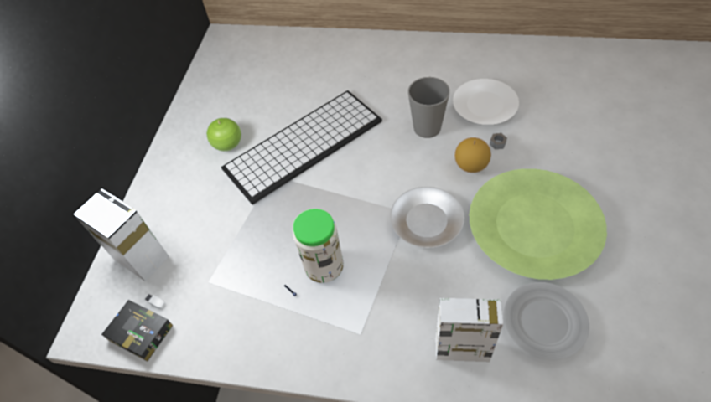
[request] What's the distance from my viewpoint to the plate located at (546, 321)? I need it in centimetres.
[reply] 95.3 centimeters
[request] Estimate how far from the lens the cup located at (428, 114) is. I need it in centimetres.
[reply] 115.0 centimeters
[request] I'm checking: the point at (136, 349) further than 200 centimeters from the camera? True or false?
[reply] false
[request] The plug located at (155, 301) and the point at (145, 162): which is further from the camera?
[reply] the point at (145, 162)
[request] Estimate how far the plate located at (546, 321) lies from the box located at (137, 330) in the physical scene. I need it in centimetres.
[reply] 72.3 centimeters
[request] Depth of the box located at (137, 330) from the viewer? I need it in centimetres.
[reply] 97.6 centimeters
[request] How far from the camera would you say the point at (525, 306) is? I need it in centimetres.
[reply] 97.1 centimeters
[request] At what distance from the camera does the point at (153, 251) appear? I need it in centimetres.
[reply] 105.0 centimeters
